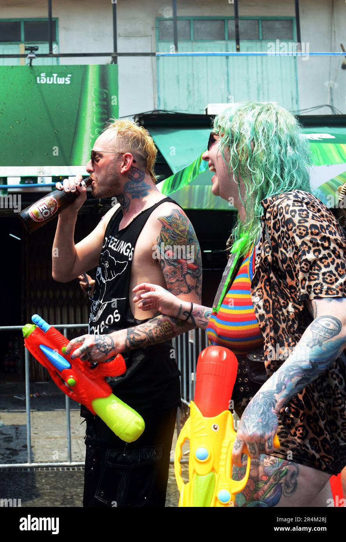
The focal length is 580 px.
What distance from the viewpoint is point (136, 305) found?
2707 millimetres

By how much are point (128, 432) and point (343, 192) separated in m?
2.34

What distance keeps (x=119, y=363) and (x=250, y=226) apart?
0.87 m

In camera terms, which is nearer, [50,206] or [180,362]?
[50,206]

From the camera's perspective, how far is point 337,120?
35.1 ft

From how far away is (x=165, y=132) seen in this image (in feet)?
32.4

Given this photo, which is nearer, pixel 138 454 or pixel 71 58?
pixel 138 454

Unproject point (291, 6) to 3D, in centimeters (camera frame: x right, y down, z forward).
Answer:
(249, -556, 1207)

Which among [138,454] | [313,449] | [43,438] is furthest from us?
[43,438]

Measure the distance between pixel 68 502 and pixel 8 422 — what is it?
335 centimetres

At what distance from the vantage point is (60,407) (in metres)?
8.98

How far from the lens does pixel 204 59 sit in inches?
433

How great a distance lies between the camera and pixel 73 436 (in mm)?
7262

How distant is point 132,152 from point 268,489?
178 cm

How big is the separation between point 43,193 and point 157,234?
6537mm

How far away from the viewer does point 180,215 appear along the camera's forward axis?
279 cm

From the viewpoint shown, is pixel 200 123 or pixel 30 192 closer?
pixel 30 192

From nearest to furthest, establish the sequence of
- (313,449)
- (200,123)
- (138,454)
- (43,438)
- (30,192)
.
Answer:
(313,449)
(138,454)
(43,438)
(30,192)
(200,123)

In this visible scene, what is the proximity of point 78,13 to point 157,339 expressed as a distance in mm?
10605

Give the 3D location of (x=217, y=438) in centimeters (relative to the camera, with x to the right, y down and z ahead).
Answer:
(14, 51, 174)

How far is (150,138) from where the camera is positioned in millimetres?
3105

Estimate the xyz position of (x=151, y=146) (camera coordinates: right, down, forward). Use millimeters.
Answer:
(-114, -665, 3066)
